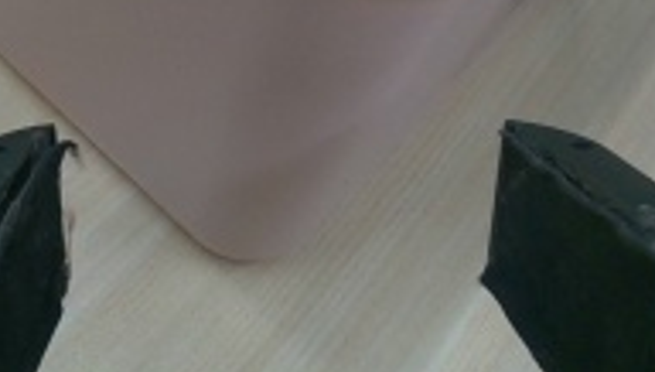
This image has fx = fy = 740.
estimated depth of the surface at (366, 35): 11.3cm
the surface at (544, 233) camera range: 9.2cm
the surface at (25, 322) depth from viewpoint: 8.1cm
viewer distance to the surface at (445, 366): 21.2cm
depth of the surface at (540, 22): 28.6cm
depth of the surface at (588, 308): 8.6cm
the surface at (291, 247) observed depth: 20.2cm
